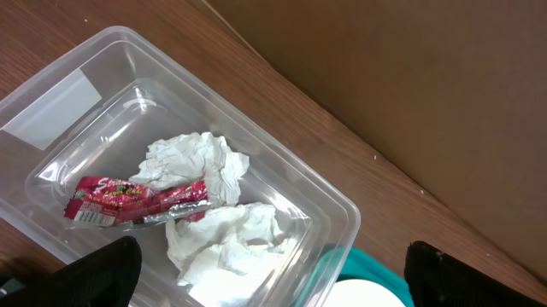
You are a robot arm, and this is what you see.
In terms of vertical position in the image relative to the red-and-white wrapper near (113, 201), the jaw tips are further down.
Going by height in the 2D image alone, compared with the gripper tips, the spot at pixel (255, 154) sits higher.
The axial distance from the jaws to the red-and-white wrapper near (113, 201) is 7 in.
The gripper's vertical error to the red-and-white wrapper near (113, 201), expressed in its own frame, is 4 in down.
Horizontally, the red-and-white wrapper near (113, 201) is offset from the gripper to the left.
